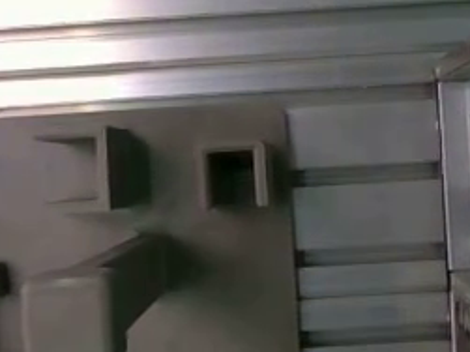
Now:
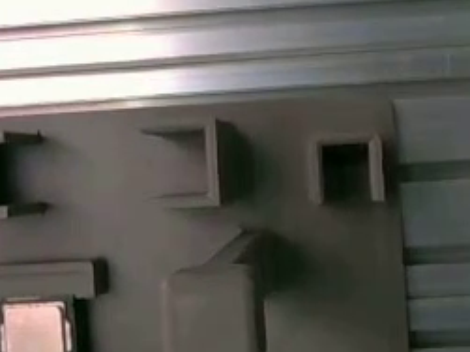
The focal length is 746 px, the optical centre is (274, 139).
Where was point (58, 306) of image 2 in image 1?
out of view
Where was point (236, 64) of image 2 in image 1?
[138, 73]
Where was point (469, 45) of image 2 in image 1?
[359, 56]
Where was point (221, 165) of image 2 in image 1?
[112, 172]
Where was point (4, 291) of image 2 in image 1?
out of view
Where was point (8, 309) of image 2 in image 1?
out of view
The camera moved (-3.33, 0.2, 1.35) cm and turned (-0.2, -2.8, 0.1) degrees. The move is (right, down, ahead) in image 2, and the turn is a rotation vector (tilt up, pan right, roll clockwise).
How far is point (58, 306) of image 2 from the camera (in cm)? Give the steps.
In image 1: out of view, so can't triangulate
Depth ≈ 34.9 cm
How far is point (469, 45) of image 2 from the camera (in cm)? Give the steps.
In image 1: (359, 56)
Lens distortion: small
Corrected for the turn = (359, 56) rotated by (0.2, 2.8, -0.1) degrees = (396, 53)
Disparity in x = 396 − 469 = -73 px
Pixels from centre = 396 − 274 = 122 px
Depth = (focal length × move right − pixels from centre × move ahead) / disparity = (746 × (-3.33) − 122 × 1.35) / (-73) = (-2484.18 − 164.7) / (-73) = -2648.88 / (-73) = 36.3 cm
